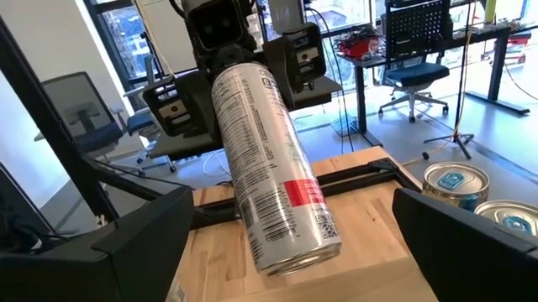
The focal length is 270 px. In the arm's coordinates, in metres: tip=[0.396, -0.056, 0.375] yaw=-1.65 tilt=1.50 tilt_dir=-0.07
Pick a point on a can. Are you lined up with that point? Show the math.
Can: pixel (294, 237)
Spot straight below the gripper: below the picture
Error right in the picture ≈ -0.008 m
Error up in the picture ≈ 0.030 m
Picture right, in the arm's axes = (cos(yaw), sin(yaw)) = (cos(-1.65), sin(-1.65)) = (-0.079, -0.997)
Picture up, in the arm's axes = (-sin(yaw), cos(yaw)) = (0.997, -0.079)
Move = error right · picture right + error up · picture up = -0.008 · (-0.079, -0.997) + 0.030 · (0.997, -0.079) = (0.031, 0.006) m
Target = tip + move = (0.396, -0.056) + (0.031, 0.006) = (0.427, -0.050) m
Distance to move = √(0.031² + 0.006²) = 0.032 m
Lined up (within 0.02 m)? 0.032 ≥ 0.02, so no
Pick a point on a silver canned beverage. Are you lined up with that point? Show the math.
Silver canned beverage: pixel (514, 214)
Spot straight below the gripper: below the picture
Error right in the picture ≈ 0.156 m
Error up in the picture ≈ 0.074 m
Picture right, in the arm's axes = (cos(yaw), sin(yaw)) = (cos(-1.65), sin(-1.65)) = (-0.079, -0.997)
Picture up, in the arm's axes = (-sin(yaw), cos(yaw)) = (0.997, -0.079)
Move = error right · picture right + error up · picture up = 0.156 · (-0.079, -0.997) + 0.074 · (0.997, -0.079) = (0.061, -0.161) m
Target = tip + move = (0.396, -0.056) + (0.061, -0.161) = (0.457, -0.217) m
Distance to move = √(0.061² + (-0.161)²) = 0.172 m
Lined up (within 0.02 m)? 0.172 ≥ 0.02, so no
